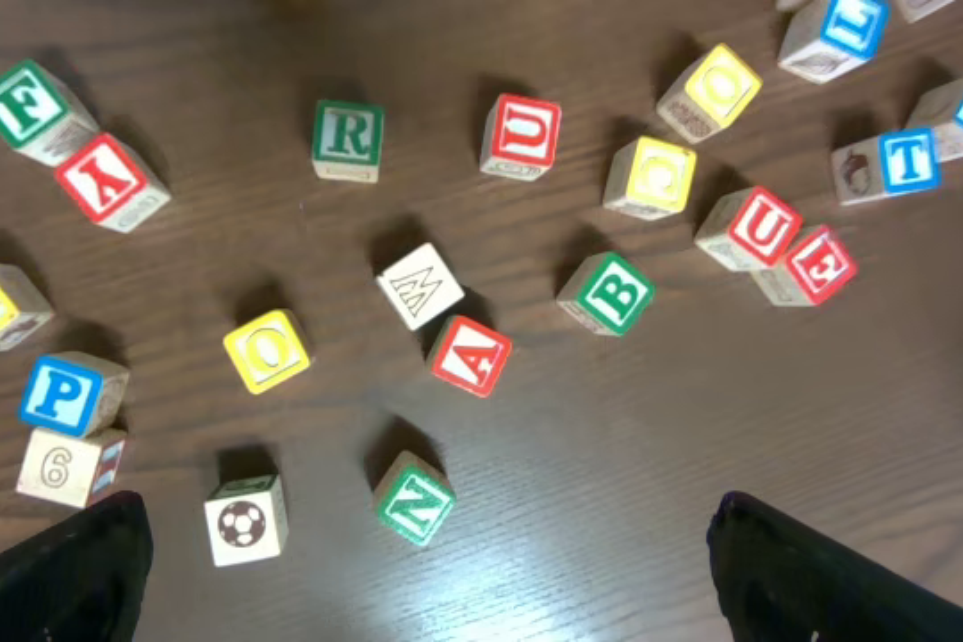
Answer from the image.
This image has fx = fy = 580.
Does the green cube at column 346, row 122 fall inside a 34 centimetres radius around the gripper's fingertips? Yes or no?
Yes.

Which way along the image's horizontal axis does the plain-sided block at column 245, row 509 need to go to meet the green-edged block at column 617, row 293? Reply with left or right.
Right.

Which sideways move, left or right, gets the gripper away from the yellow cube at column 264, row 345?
Right.

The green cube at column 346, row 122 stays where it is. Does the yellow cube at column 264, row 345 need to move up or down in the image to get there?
Up.

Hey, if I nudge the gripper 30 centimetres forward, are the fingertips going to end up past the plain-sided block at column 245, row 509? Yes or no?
Yes.

